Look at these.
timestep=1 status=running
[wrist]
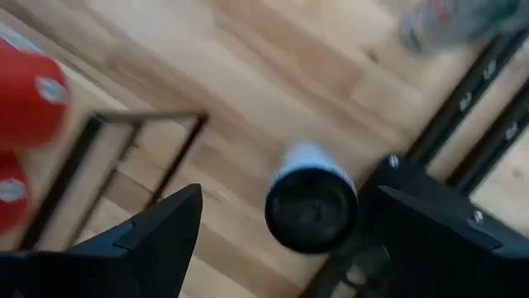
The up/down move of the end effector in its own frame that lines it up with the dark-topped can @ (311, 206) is 3.4 centimeters down.
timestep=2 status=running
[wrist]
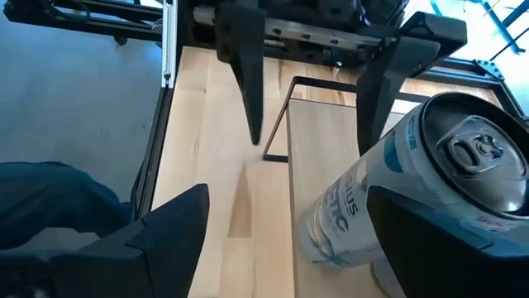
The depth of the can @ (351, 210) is 14.4 centimeters.
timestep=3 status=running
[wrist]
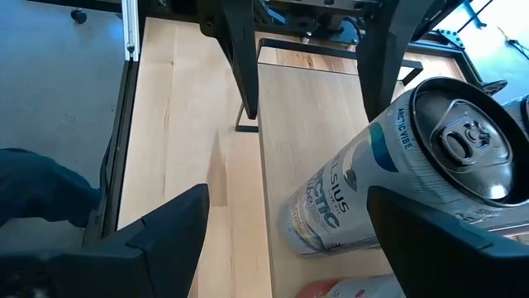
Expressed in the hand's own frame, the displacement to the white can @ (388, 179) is 3.6 centimeters to the right, 0.8 centimeters up and 0.2 centimeters back.
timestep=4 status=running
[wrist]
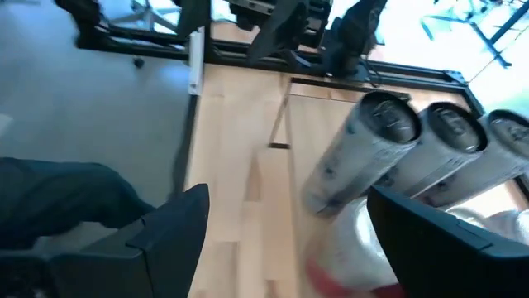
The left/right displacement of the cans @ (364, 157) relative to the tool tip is 6.6 centimeters to the right.
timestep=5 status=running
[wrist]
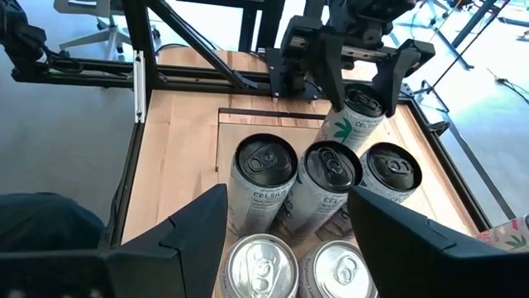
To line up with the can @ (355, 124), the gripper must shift right.
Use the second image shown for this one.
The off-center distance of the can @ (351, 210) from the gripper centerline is 3.4 centimeters to the right.
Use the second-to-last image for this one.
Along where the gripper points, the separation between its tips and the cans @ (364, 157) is 10.5 centimeters.
